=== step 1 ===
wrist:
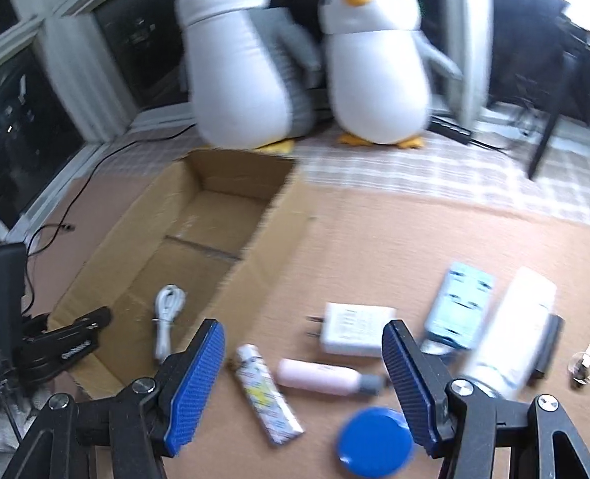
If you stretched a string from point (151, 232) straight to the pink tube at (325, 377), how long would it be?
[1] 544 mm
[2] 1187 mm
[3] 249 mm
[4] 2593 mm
[3] 249 mm
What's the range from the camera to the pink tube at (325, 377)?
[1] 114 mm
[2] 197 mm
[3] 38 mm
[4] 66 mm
[2] 197 mm
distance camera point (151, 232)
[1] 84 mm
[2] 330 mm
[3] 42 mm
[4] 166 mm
[2] 330 mm
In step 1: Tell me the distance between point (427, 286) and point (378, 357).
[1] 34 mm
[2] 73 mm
[2] 73 mm
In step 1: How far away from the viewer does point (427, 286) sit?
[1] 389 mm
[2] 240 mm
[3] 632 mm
[2] 240 mm
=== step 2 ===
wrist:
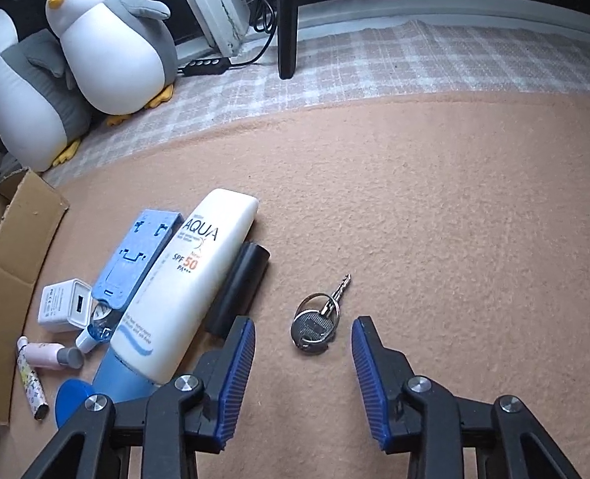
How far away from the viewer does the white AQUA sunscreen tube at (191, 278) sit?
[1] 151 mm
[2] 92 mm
[1] 151 mm
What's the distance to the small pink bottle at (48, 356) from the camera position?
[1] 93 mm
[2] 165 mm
[2] 165 mm
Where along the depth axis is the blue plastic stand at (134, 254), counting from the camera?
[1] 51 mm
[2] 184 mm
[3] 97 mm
[2] 184 mm
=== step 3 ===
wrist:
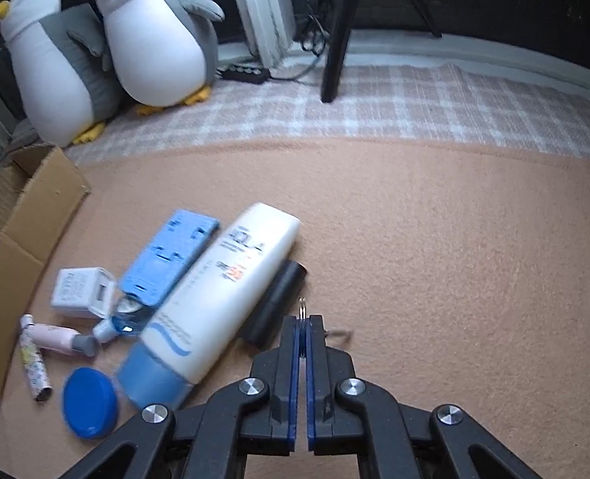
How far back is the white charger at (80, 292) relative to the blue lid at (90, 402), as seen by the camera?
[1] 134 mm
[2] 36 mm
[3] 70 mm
[2] 36 mm
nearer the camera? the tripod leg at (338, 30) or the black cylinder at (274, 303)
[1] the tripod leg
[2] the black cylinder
[2] the black cylinder
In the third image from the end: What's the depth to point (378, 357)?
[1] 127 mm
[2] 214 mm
[2] 214 mm
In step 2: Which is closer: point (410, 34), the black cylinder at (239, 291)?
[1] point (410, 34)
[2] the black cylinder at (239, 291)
[2] the black cylinder at (239, 291)
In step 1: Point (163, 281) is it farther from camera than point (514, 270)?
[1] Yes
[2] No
[1] Yes
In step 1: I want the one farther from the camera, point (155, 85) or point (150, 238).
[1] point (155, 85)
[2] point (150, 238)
[1] point (155, 85)
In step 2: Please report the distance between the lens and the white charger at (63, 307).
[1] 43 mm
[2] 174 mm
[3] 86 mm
[2] 174 mm
